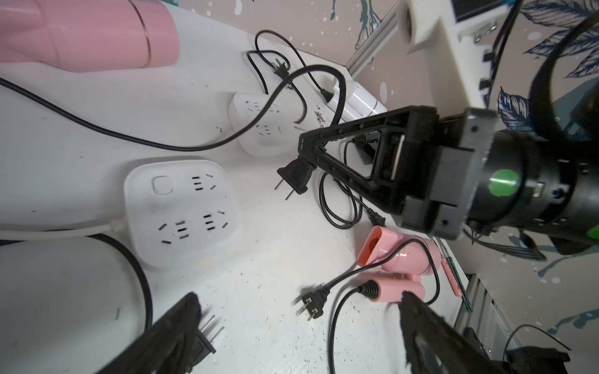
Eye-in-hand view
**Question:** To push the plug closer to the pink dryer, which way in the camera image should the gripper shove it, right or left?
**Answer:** Left

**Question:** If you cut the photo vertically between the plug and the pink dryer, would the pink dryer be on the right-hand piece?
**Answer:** No

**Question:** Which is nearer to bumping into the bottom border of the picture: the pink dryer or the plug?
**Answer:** The plug

